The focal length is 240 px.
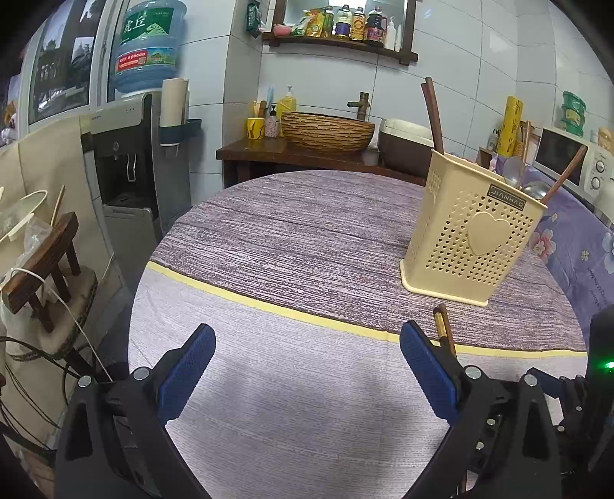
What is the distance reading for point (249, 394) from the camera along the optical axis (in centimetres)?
14.8

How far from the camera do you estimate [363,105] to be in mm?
926

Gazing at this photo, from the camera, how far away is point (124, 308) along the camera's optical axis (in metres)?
0.91

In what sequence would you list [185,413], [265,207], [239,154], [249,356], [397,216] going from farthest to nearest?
1. [239,154]
2. [397,216]
3. [265,207]
4. [249,356]
5. [185,413]

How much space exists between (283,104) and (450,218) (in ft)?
3.56

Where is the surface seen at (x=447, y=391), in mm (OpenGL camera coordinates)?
(48, -46, -61)

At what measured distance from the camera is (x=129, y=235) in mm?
759

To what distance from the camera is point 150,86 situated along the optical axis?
20.56 inches

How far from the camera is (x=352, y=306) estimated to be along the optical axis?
0.761 feet

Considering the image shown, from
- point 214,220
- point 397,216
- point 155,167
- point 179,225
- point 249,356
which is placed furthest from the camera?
point 155,167

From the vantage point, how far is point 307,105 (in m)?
1.03

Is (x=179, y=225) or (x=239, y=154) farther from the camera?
(x=239, y=154)

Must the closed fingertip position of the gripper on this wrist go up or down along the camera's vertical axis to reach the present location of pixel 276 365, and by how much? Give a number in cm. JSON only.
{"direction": "down", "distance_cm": 5.0}

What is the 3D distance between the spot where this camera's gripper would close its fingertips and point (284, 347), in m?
0.07

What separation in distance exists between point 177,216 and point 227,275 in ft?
2.62

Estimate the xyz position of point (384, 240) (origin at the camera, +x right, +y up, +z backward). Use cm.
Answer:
(11.5, 2.6, -34.1)

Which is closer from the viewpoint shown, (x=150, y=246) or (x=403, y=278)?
(x=403, y=278)

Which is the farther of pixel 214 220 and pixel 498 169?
pixel 498 169

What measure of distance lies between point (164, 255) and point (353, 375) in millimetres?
254

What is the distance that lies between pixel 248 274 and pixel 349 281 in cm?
11.3

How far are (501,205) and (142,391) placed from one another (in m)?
0.28

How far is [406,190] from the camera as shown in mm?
558

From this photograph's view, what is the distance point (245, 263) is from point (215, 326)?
0.09m

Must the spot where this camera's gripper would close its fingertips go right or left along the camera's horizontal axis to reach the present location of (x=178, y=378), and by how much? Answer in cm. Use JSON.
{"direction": "left", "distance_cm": 4.8}

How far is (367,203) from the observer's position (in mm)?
450

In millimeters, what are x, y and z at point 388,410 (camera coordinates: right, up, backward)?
(61, -117, -145)

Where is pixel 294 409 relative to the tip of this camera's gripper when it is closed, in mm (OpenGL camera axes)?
(-10, -74, -13)
